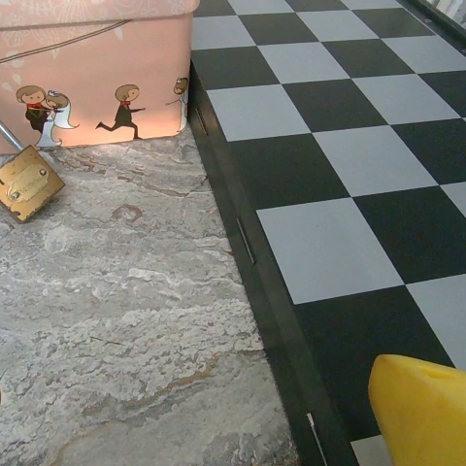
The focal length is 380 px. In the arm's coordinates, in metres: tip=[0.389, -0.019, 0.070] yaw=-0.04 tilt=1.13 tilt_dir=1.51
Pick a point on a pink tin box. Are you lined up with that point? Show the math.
Pink tin box: pixel (63, 58)
Spot straight below the gripper: (179, 427)
Gap right in the image ~ -0.054 m
Gap up in the image ~ 0.142 m
Image right, in the arm's axes = (cos(yaw), sin(yaw)) = (cos(-0.04), sin(-0.04)) = (0.999, -0.040)
Image up, in the arm's axes = (-sin(yaw), cos(yaw)) = (0.040, 0.999)
Move = gap right * image right + gap up * image up = -0.054 * (0.999, -0.040) + 0.142 * (0.040, 0.999) = (-0.048, 0.144) m
Goal = tip + move = (0.389, -0.019) + (-0.048, 0.144) = (0.341, 0.125) m
Distance to move = sqrt((-0.048)**2 + 0.144**2) = 0.152 m
Lined up (within 0.02 m)? 0.152 >= 0.02, so no
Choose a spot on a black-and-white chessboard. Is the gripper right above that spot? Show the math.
Black-and-white chessboard: pixel (354, 146)
Spot straight below the gripper: (179, 427)
Gap right in the image ~ 0.078 m
Gap up in the image ~ 0.104 m
Image right, in the arm's axes = (cos(yaw), sin(yaw)) = (cos(-0.04), sin(-0.04)) = (0.999, -0.040)
Image up, in the arm's axes = (-sin(yaw), cos(yaw)) = (0.040, 0.999)
Move = gap right * image right + gap up * image up = 0.078 * (0.999, -0.040) + 0.104 * (0.040, 0.999) = (0.082, 0.101) m
Goal = tip + move = (0.389, -0.019) + (0.082, 0.101) = (0.471, 0.082) m
Distance to move = sqrt(0.082**2 + 0.101**2) = 0.130 m
Lined up (within 0.02 m)? 0.130 >= 0.02, so no
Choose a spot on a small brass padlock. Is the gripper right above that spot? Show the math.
Small brass padlock: pixel (24, 184)
Spot straight below the gripper: (179, 427)
Gap right in the image ~ -0.073 m
Gap up in the image ~ 0.100 m
Image right, in the arm's axes = (cos(yaw), sin(yaw)) = (cos(-0.04), sin(-0.04)) = (0.999, -0.040)
Image up, in the arm's axes = (-sin(yaw), cos(yaw)) = (0.040, 0.999)
Move = gap right * image right + gap up * image up = -0.073 * (0.999, -0.040) + 0.100 * (0.040, 0.999) = (-0.069, 0.103) m
Goal = tip + move = (0.389, -0.019) + (-0.069, 0.103) = (0.320, 0.084) m
Distance to move = sqrt((-0.069)**2 + 0.103**2) = 0.124 m
Lined up (within 0.02 m)? 0.124 >= 0.02, so no
